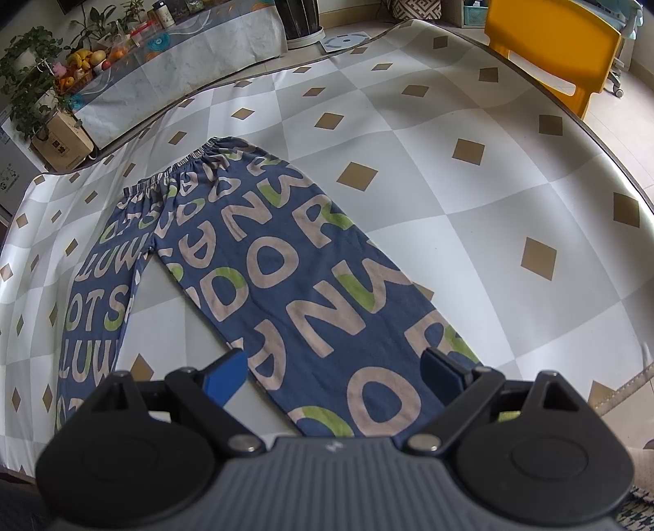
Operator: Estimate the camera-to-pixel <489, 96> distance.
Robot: roughly 16.7 in
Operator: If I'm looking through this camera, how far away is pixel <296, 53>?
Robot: roughly 49.0 in
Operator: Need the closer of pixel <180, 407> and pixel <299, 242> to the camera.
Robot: pixel <180, 407>
